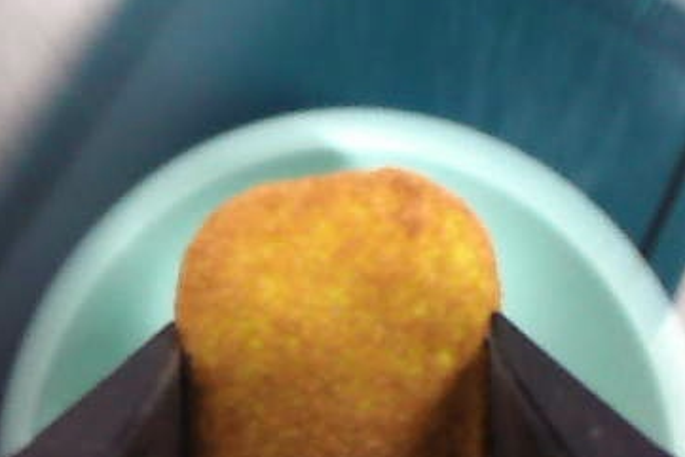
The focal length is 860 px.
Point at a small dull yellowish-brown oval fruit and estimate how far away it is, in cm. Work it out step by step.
Pixel: (338, 296)
Edges: (192, 380), (486, 380)
Apparent size = 486 - 192 = 294 px
Real size: about 3.7 cm
Depth = focal length * real size / apparent size = 860 * 3.7 / 294 = 10.8 cm
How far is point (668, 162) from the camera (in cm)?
23.0
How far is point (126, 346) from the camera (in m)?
0.17
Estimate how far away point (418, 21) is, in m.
0.24
